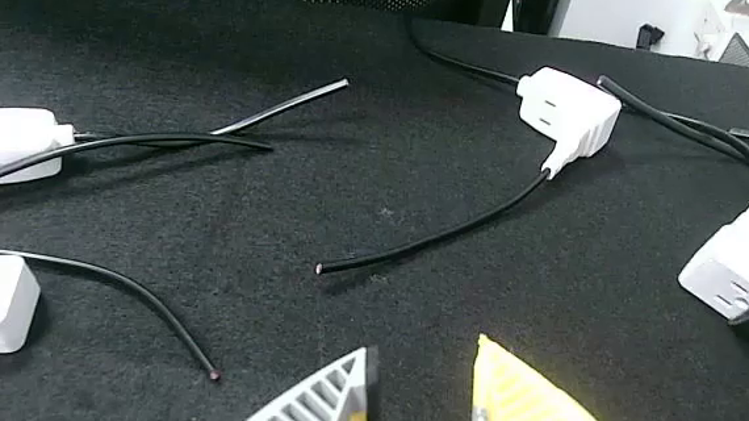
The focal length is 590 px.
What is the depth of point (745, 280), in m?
0.24
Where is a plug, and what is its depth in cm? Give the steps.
Pixel: (561, 105)
Edge pixels: (551, 68), (589, 155)
Size in the image = sqrt((589 - 551)^2 + (155 - 68)^2) = 95 px
Actual size ≈ 5.2 cm
Distance = focal length * actual size / size in the image = 590 * 5.2 / 95 = 32.3 cm
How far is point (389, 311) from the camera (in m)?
0.23
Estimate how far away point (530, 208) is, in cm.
28.2
